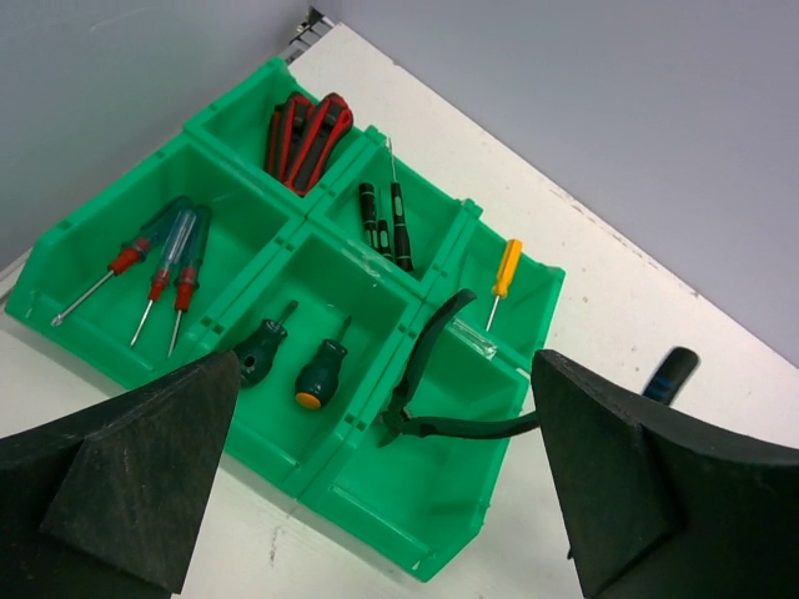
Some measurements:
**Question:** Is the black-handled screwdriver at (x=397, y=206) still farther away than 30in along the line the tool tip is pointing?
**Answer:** No

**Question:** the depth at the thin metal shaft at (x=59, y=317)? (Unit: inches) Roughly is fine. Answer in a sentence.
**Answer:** Along the camera's viewing axis, the thin metal shaft at (x=59, y=317) is 12in out.

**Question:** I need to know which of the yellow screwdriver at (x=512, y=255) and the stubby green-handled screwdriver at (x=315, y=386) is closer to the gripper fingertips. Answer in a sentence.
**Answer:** Looking at the yellow screwdriver at (x=512, y=255) and the stubby green-handled screwdriver at (x=315, y=386), the one closer to the robot's fingers is the stubby green-handled screwdriver.

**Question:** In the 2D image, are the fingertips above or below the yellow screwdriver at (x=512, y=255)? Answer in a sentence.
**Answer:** In the 2D image, the fingertips are below the yellow screwdriver at (x=512, y=255).

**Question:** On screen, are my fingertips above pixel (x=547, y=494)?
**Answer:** Yes.

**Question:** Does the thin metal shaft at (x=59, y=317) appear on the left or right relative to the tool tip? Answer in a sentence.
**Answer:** Horizontally, the thin metal shaft at (x=59, y=317) is offset from the gripper to the left.

